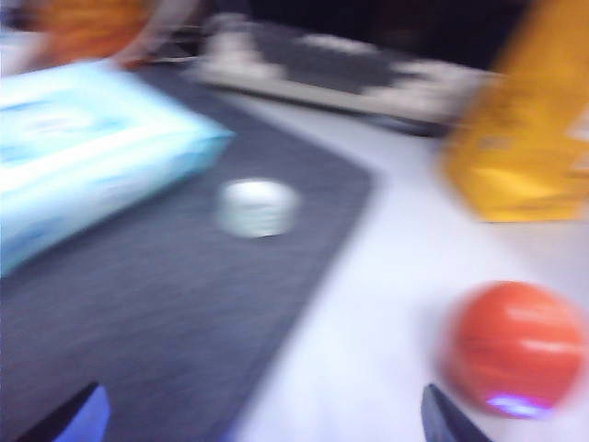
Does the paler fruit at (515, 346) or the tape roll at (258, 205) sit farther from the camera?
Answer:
the tape roll
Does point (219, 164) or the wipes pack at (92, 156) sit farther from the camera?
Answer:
point (219, 164)
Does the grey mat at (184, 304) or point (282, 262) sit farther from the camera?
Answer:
point (282, 262)
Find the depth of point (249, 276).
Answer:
0.253 meters
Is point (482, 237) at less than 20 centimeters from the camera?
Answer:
no
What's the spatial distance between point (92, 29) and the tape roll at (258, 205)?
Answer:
0.246 meters
